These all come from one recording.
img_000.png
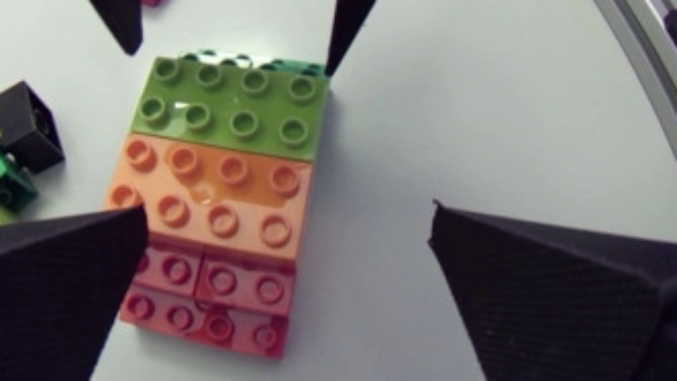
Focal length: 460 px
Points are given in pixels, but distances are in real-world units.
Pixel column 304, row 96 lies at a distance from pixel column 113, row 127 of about 112 mm.
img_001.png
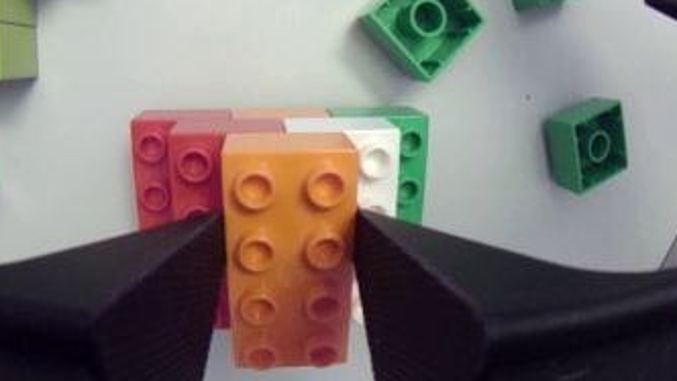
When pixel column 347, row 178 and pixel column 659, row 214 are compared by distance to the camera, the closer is pixel column 347, row 178.
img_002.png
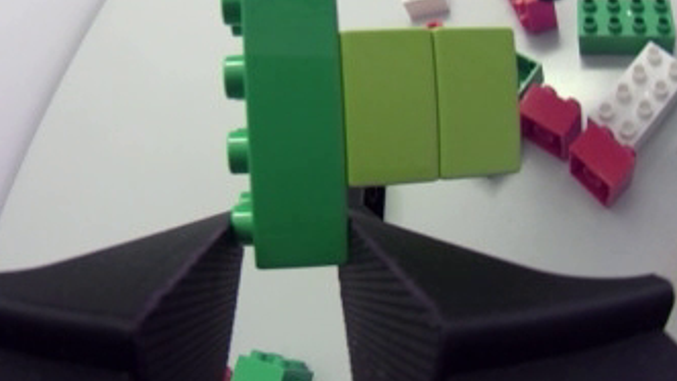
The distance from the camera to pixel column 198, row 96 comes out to 403 mm.
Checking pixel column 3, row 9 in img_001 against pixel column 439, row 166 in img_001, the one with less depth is pixel column 3, row 9 in img_001.
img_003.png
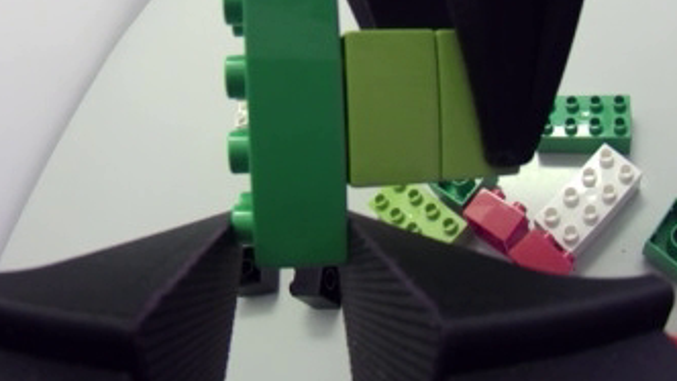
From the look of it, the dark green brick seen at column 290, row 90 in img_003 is 98 mm from the camera.
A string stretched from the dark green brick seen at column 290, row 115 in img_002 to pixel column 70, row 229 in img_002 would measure 421 mm.
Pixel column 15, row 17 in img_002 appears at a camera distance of 515 mm.
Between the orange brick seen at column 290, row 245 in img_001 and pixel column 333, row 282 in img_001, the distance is 15 mm.
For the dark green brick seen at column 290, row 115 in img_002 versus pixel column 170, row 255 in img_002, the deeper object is the dark green brick seen at column 290, row 115 in img_002.
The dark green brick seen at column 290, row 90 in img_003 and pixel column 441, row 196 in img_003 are 198 mm apart.
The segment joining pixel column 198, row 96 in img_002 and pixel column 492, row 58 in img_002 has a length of 351 mm.
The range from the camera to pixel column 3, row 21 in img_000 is 219 mm.
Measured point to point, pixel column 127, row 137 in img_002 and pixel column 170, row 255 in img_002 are 406 mm apart.
